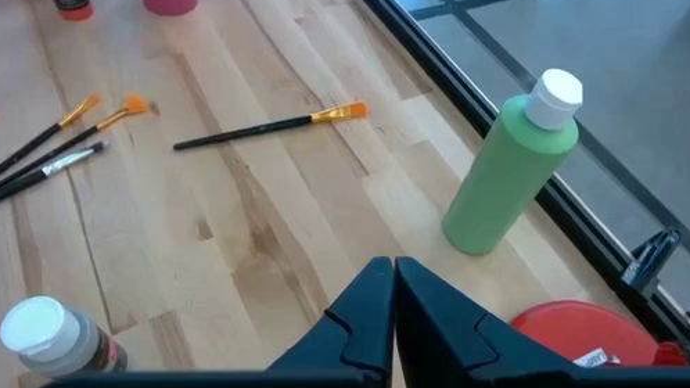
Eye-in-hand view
- Would point (662, 208) be farther from the viewpoint than point (636, 301)?
- yes
- Would point (232, 222) be farther from the viewpoint than point (606, 36)?
- no
- Would point (158, 245) be farther from the viewpoint than point (571, 184)?
- no
- I want to know how far point (92, 266) is from the camera.
- approx. 33.6 cm
- Using depth, how far is point (232, 222) from point (571, 184)?
- approx. 144.2 cm
